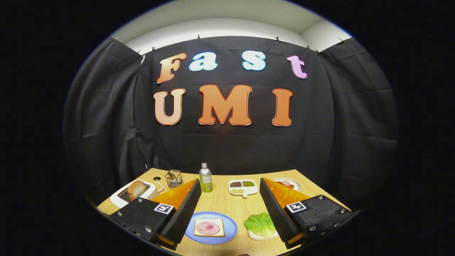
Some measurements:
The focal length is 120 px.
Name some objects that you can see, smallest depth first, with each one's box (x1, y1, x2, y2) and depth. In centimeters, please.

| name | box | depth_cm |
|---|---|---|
| green bottle | [199, 162, 213, 192] | 51.9 |
| black wire basket | [165, 170, 183, 189] | 52.1 |
| white divided plate | [228, 180, 258, 198] | 55.3 |
| blue letter | [242, 50, 266, 71] | 70.4 |
| blue letter | [189, 52, 218, 71] | 72.3 |
| orange letter | [157, 53, 186, 84] | 74.1 |
| orange letter | [198, 85, 252, 125] | 75.5 |
| orange letter | [272, 89, 293, 126] | 76.8 |
| orange letter | [153, 89, 185, 126] | 79.2 |

